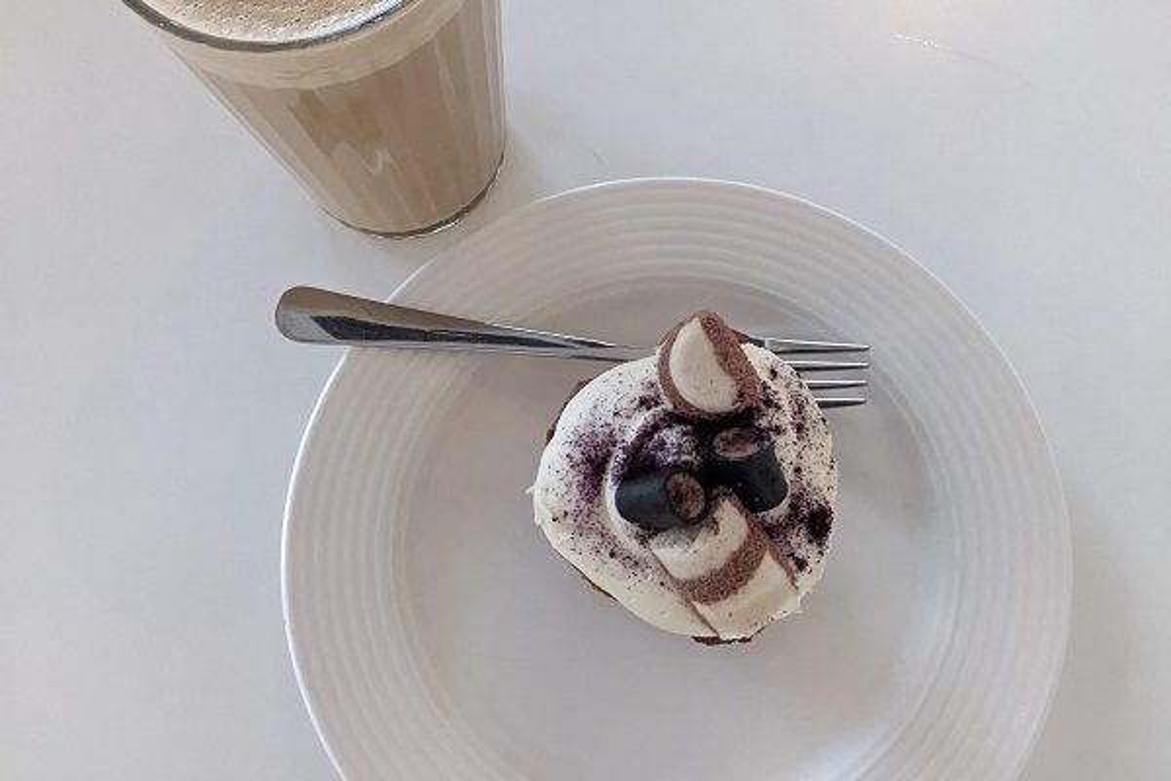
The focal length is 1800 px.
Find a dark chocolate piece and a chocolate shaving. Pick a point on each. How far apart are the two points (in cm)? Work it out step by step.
Dark chocolate piece: pixel (662, 498), depth ≈ 48.5 cm
Chocolate shaving: pixel (723, 358), depth ≈ 49.9 cm
Gap across the image ≈ 4.2 cm
Depth gap = 49.9 - 48.5 = 1.4 cm
Distance = sqrt(gap across the image^2 + depth gap^2) = sqrt(4.2^2 + 1.4^2) = 4.4 cm
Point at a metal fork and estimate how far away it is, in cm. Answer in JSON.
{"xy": [512, 340], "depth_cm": 54.6}
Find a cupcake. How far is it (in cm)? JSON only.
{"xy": [693, 485], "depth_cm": 48.8}
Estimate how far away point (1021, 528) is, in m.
0.534
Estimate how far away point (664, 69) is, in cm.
58.8
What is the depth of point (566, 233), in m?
0.548
